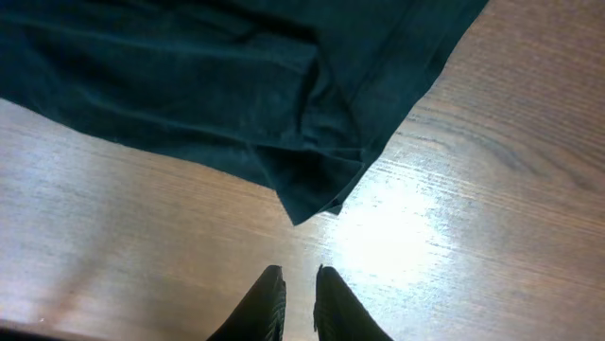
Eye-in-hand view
Q: The dark fabric @ (266, 89) on the left side of the tool?
A: Yes
Q: Check the wrist cam and decide if the hand goes up or down to aim at the dark fabric @ (266, 89).
A: Up
Q: How far must the end effector move forward until its tips are level with the dark fabric @ (266, 89)? Give it in inches.
A: 4.4 inches
